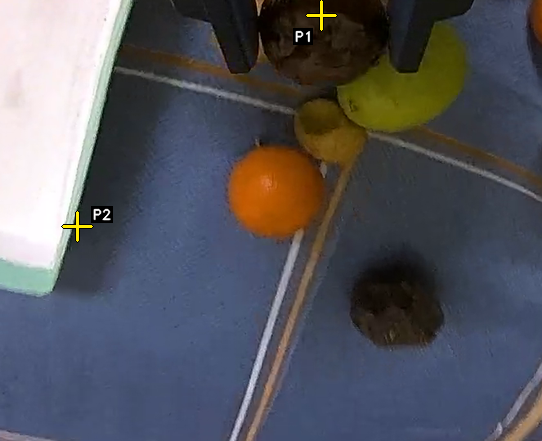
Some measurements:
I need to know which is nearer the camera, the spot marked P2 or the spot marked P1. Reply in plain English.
For the spot marked P2 versus the spot marked P1, closer to the camera is the spot marked P1.
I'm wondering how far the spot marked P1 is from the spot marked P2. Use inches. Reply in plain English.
The distance of the spot marked P2 from the spot marked P1 is about 5.3 in.
